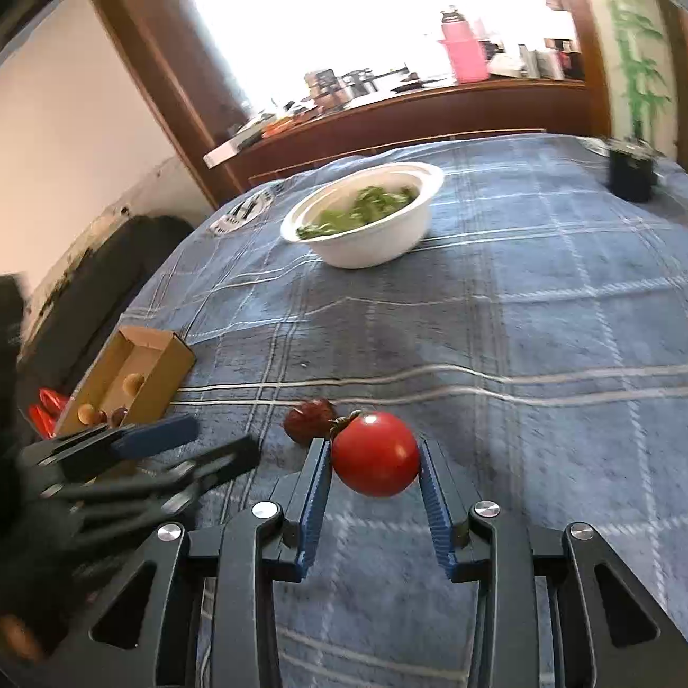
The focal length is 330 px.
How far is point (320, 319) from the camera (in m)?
0.250
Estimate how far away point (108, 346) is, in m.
0.348
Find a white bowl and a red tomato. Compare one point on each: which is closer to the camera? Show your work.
White bowl: pixel (380, 242), depth: about 24.1 cm
Red tomato: pixel (374, 452), depth: about 10.8 cm
Depths: 10.8 < 24.1
Closer: red tomato
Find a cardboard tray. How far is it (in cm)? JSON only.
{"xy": [151, 345], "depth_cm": 33.7}
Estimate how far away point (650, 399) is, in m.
0.126
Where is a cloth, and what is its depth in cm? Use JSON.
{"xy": [586, 347], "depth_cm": 16.0}
